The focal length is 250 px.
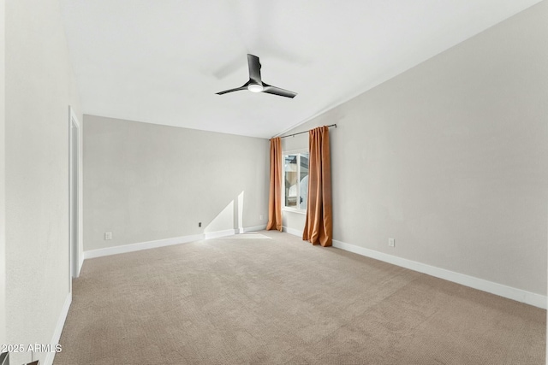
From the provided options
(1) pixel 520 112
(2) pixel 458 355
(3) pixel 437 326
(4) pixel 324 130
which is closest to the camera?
(2) pixel 458 355

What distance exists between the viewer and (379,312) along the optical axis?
2.41 m

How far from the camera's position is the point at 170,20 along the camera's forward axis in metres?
2.30

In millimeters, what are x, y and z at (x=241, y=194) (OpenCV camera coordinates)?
(-769, 287, 5883)

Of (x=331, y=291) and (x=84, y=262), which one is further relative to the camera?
(x=84, y=262)

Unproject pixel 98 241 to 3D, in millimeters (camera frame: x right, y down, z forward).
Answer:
(-2889, 975, 4051)

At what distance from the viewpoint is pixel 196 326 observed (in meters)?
2.16

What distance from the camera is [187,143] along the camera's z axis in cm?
497

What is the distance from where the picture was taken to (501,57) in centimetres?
282

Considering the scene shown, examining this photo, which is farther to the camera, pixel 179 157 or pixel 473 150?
pixel 179 157

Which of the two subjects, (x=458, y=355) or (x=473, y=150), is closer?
(x=458, y=355)

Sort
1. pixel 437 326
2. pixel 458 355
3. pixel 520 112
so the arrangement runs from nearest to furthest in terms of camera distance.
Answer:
pixel 458 355 < pixel 437 326 < pixel 520 112

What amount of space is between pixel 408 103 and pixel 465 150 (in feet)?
3.40

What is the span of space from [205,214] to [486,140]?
4774 millimetres

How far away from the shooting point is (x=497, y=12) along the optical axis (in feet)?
8.73

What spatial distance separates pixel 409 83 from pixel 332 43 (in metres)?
1.53

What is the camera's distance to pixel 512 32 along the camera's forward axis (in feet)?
9.00

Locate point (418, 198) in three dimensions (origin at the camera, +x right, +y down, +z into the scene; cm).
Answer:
(208, 23, 353)

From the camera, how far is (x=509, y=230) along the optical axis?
276 cm

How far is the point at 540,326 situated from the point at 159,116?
546 cm

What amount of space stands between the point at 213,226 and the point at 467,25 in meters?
5.20

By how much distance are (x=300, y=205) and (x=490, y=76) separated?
12.9 ft

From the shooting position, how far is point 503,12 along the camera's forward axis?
8.77ft
